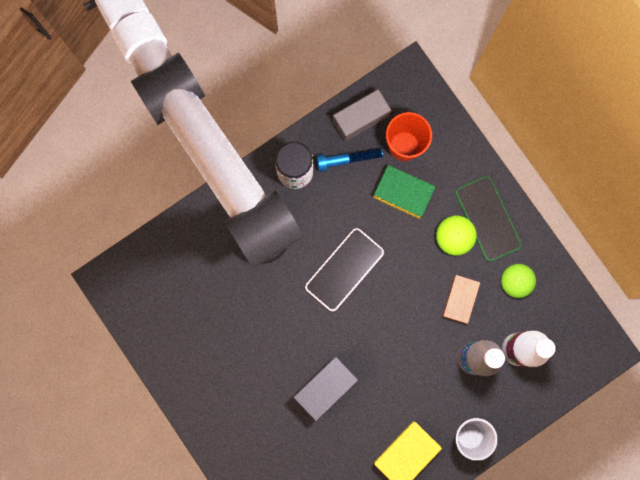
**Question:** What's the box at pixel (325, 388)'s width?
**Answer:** 0.2 feet.

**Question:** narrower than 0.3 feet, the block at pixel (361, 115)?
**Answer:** Yes.

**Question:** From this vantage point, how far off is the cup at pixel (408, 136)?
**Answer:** 6.5 feet.

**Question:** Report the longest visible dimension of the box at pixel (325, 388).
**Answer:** 0.3 feet.

